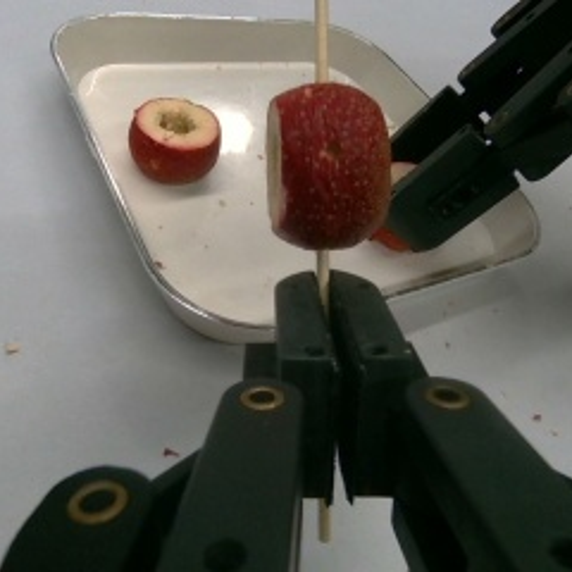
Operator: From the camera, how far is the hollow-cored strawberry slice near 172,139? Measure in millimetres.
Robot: Estimated at 159 mm.
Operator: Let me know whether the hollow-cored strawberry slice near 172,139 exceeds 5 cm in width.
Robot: no
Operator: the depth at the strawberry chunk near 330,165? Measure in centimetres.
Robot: About 7.8 cm.
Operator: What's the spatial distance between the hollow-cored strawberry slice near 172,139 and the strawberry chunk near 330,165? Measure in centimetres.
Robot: Somewhere around 9.3 cm.
